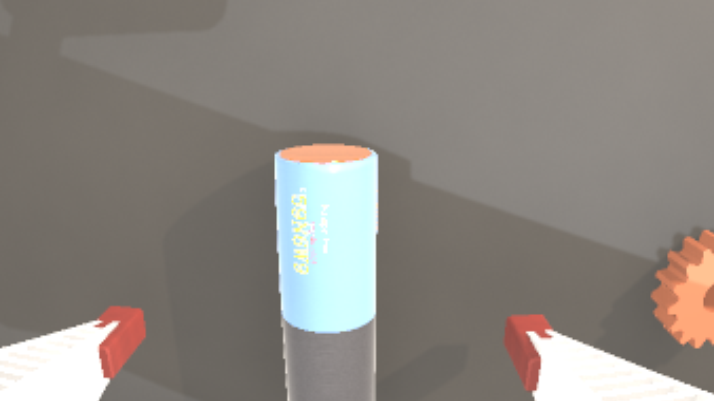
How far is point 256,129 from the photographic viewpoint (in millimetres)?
123

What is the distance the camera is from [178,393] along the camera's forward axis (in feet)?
0.470

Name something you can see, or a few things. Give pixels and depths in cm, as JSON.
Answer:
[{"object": "battery", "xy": [328, 292], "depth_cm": 11.1}, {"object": "gear", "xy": [696, 279], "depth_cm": 12.2}]

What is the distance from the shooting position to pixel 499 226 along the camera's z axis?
0.129 metres

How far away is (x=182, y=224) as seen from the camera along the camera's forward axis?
0.129 m

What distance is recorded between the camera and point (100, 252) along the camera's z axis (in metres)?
0.132
